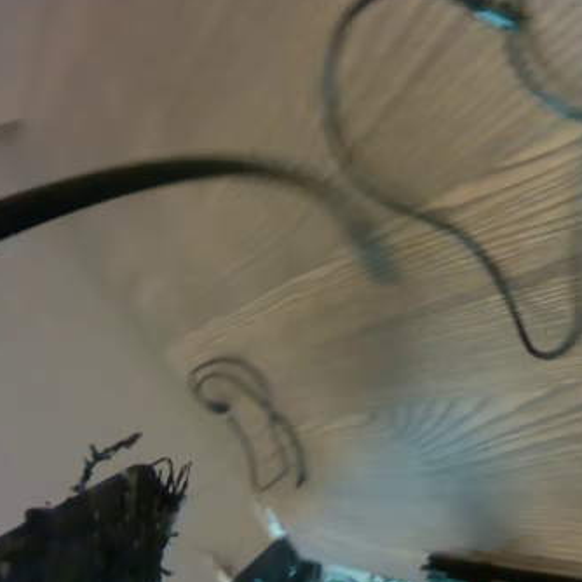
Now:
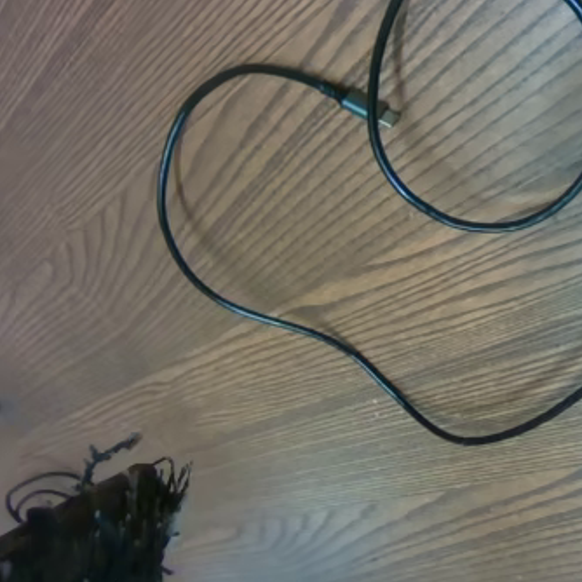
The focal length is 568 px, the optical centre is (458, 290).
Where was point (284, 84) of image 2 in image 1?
[426, 0]
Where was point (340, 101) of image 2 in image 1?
[478, 11]
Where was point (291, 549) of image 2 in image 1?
[416, 435]
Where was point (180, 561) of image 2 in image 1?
[322, 442]
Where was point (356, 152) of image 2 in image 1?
[489, 60]
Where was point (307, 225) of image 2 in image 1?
[443, 132]
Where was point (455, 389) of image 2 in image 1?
[570, 287]
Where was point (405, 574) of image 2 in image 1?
[514, 463]
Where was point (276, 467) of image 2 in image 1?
[406, 359]
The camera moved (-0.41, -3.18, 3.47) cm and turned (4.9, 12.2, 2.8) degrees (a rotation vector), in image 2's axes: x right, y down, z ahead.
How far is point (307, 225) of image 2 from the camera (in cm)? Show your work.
Same point in image 1: (443, 132)
Lens distortion: small
Without the rotation = (443, 132) rotated by (-4.9, -12.2, -2.8) degrees = (314, 183)
Shift in y = 183 - 225 = -42 px
Pixels from centre = 183 - 290 = -107 px
Depth = (focal length × move down - pixels from centre × move ahead) / shift = (568 × (-3.18) - (-107) × 3.47) / (-42) = (-1806.24 - (-371.29)) / (-42) = -1434.95 / (-42) = 34.2 cm
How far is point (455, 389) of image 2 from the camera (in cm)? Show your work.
Same point in image 1: (570, 287)
Lens distortion: small
Without the rotation = (570, 287) rotated by (-4.9, -12.2, -2.8) degrees = (449, 333)
Shift in y = 333 - 389 = -56 px
Pixels from centre = 333 - 290 = 43 px
Depth = (focal length × move down - pixels from centre × move ahead) / shift = (568 × (-3.18) - 43 × 3.47) / (-56) = (-1806.24 - 149.21) / (-56) = -1955.45 / (-56) = 34.9 cm
